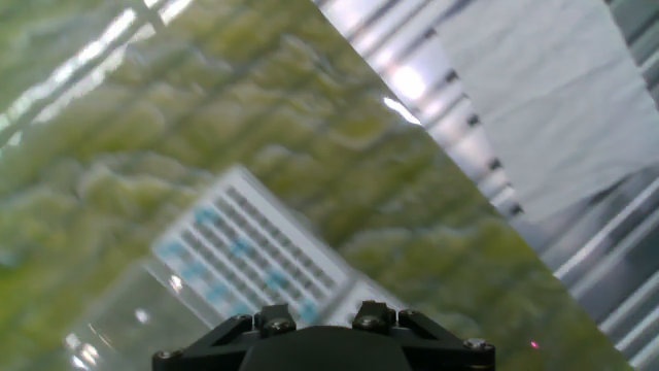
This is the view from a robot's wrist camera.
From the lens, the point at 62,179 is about 0.368 m away.
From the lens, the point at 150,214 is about 0.370 m away.
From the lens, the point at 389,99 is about 0.380 m away.
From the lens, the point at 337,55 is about 0.379 m away.
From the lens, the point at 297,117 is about 0.377 m away.
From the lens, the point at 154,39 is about 0.374 m away.
